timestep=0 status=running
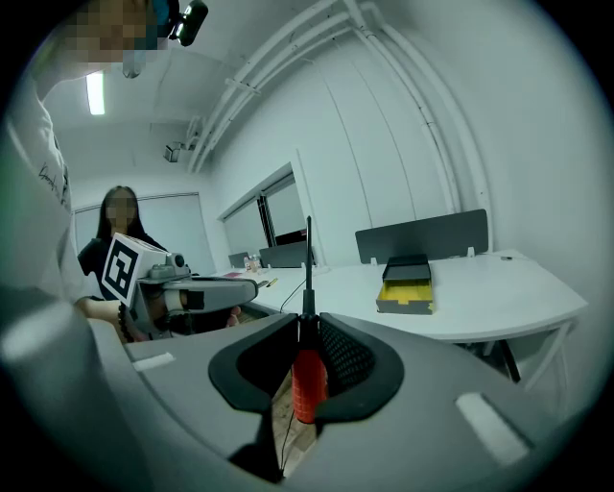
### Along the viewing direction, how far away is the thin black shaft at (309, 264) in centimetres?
The range from the camera to the thin black shaft at (309, 264) is 13.4 centimetres.

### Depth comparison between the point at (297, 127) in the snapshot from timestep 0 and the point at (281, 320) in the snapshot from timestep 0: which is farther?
Of the point at (297, 127) in the snapshot from timestep 0 and the point at (281, 320) in the snapshot from timestep 0, the more remote from the camera is the point at (297, 127) in the snapshot from timestep 0.

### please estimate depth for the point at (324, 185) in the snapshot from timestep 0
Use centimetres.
The camera sees the point at (324, 185) in the snapshot from timestep 0 at a depth of 115.7 centimetres.

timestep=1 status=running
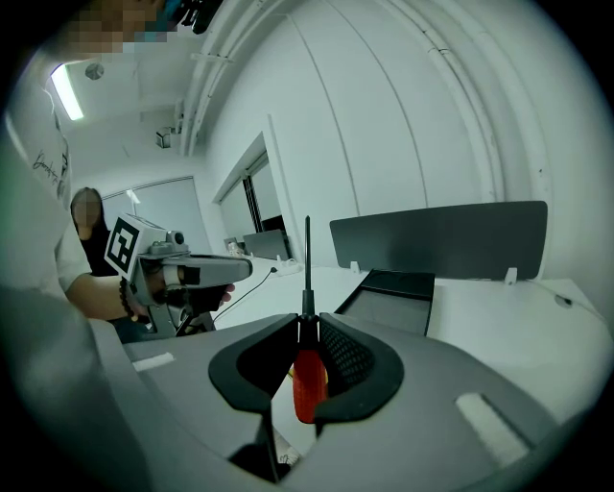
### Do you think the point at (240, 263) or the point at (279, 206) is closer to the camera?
Comparing the point at (240, 263) and the point at (279, 206), the smaller distance from the camera belongs to the point at (240, 263).

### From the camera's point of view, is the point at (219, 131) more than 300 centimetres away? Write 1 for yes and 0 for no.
0

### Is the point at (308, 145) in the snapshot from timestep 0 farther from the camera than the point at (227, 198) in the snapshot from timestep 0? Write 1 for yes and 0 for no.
0

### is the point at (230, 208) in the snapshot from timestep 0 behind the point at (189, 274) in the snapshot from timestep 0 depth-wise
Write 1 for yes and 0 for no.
1

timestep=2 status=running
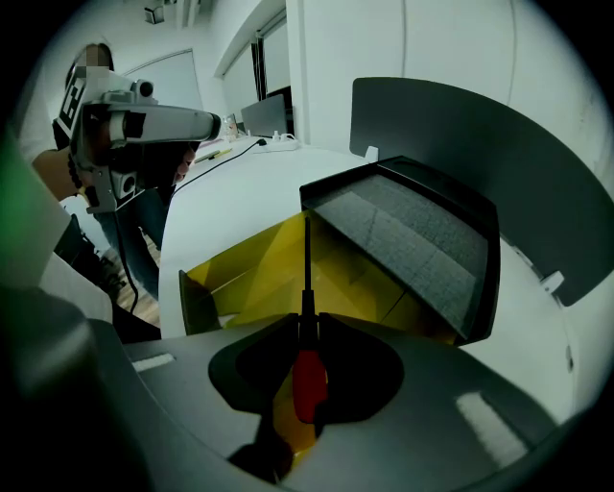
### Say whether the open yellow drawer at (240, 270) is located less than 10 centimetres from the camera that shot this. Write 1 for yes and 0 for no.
0

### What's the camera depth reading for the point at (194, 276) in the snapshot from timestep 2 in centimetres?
The distance from the camera to the point at (194, 276) in the snapshot from timestep 2 comes out to 12.8 centimetres.

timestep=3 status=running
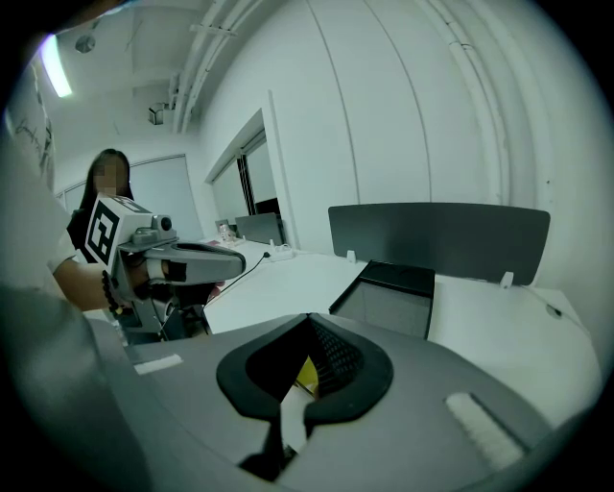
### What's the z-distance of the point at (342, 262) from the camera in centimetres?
The depth of the point at (342, 262) is 65.1 centimetres.

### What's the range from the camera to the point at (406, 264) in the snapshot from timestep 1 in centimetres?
The distance between the lens and the point at (406, 264) in the snapshot from timestep 1 is 47.5 centimetres.

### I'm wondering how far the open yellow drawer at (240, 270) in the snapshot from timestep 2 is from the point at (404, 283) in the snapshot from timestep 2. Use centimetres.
distance from the point at (404, 283) in the snapshot from timestep 2 to the open yellow drawer at (240, 270) in the snapshot from timestep 2 is roughly 17.0 centimetres

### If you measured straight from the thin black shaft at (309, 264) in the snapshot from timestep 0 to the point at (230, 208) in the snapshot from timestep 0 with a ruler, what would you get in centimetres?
In the real scene, the thin black shaft at (309, 264) in the snapshot from timestep 0 and the point at (230, 208) in the snapshot from timestep 0 are separated by 262.5 centimetres, point to point.

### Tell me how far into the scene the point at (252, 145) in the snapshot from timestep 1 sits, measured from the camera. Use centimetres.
The depth of the point at (252, 145) in the snapshot from timestep 1 is 108.5 centimetres.

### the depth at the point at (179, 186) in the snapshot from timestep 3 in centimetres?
The point at (179, 186) in the snapshot from timestep 3 is at a depth of 198.6 centimetres.

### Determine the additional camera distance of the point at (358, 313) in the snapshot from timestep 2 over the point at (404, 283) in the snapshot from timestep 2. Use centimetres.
Compared with the point at (404, 283) in the snapshot from timestep 2, the point at (358, 313) in the snapshot from timestep 2 is farther from the lens by 3.8 centimetres.

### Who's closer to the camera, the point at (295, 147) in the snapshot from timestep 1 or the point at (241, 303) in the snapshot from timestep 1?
Depth-wise, of the point at (295, 147) in the snapshot from timestep 1 and the point at (241, 303) in the snapshot from timestep 1, the nearer is the point at (241, 303) in the snapshot from timestep 1.

